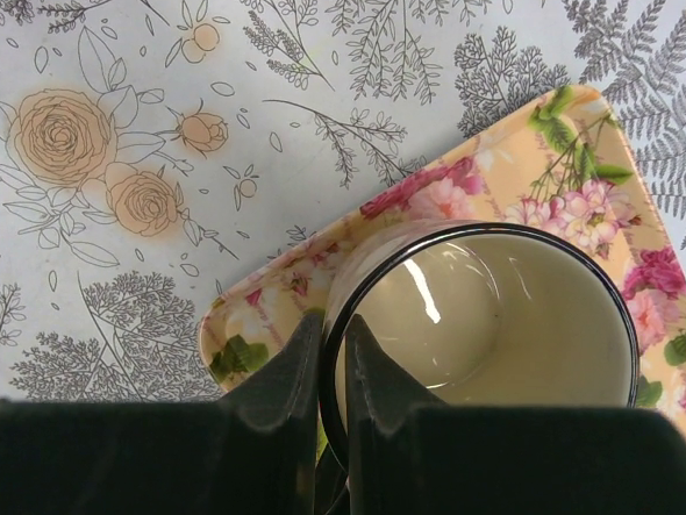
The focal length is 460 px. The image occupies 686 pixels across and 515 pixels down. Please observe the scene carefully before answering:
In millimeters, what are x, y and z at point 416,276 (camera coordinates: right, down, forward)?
(32, 8, 197)

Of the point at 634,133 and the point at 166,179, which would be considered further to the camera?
the point at 634,133

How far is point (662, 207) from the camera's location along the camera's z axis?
23.7 cm

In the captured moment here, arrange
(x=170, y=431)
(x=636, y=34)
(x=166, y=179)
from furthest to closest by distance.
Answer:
(x=636, y=34) > (x=166, y=179) > (x=170, y=431)

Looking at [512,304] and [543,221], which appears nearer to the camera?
[512,304]

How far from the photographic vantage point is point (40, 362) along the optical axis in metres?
0.195

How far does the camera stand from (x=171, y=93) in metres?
0.190

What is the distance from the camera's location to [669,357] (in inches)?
9.70

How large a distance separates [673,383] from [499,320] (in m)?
0.131

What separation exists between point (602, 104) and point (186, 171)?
18.6cm

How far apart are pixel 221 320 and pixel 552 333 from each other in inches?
5.26

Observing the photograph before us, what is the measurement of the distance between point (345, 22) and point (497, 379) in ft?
0.541

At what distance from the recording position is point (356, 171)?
8.16 inches

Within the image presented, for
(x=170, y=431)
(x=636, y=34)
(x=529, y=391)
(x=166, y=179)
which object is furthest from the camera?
(x=636, y=34)

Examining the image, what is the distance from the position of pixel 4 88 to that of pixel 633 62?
11.06 inches

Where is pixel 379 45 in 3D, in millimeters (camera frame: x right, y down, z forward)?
(16, -93, 202)

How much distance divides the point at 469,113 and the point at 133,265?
0.166 m

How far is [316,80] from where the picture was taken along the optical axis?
199 mm

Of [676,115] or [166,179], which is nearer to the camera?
[166,179]

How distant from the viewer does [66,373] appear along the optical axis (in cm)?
19.8

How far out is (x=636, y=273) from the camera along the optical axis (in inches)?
9.28

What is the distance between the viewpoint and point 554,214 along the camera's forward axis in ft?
0.731

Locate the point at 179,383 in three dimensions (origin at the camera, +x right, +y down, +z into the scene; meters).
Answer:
(-0.075, 0.057, 0.207)
